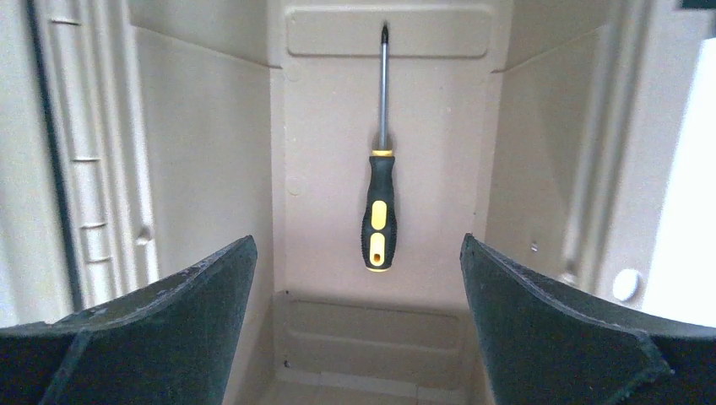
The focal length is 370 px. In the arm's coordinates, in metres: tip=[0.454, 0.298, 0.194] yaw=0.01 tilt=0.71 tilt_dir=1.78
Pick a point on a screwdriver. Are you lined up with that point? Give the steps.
Screwdriver: at (379, 234)
Spot straight below the gripper: (390, 185)
Error right in the image: about -0.007 m
Error up in the image: about -0.039 m
Image right, in the arm's axes = (cos(yaw), sin(yaw)) = (cos(0.01), sin(0.01)) = (1.000, 0.010)
Image up, in the arm's axes = (-sin(yaw), cos(yaw)) = (-0.010, 1.000)
Move = error right * image right + error up * image up = -0.007 * (1.000, 0.010) + (-0.039) * (-0.010, 1.000) = (-0.007, -0.039) m
Target = tip + move = (0.454, 0.298) + (-0.007, -0.039) = (0.447, 0.259) m
Length of the move = sqrt((-0.007)^2 + (-0.039)^2) = 0.040 m
Lined up (within 0.02 m)? 0.040 >= 0.02, so no
